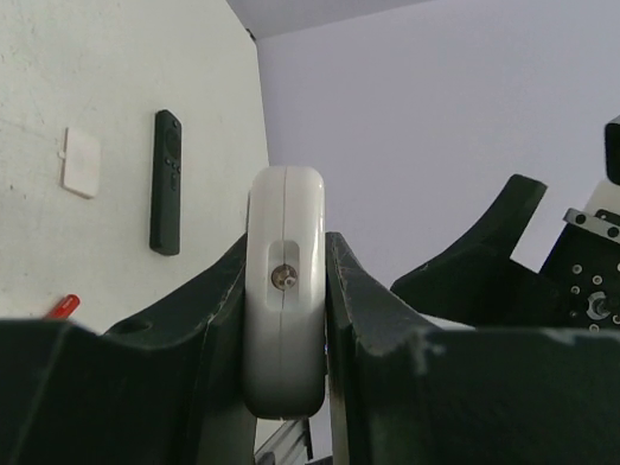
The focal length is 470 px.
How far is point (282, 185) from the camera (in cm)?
10.0
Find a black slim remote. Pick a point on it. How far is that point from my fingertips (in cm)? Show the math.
Where the fingertips would meet: pixel (296, 239), depth ≈ 14.9 cm
Black slim remote: pixel (166, 180), depth ≈ 46.1 cm
Forward = object depth − fingertip depth = 46.1 − 14.9 = 31.2 cm
Right of the fingertips ≈ -13.9 cm
Down from the fingertips ≈ -2.2 cm
Distance = √(forward² + right² + down²) = √(31.2² + (-13.9)² + (-2.2)²) = 34.2 cm
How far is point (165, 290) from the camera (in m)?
0.447
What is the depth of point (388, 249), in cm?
84.5
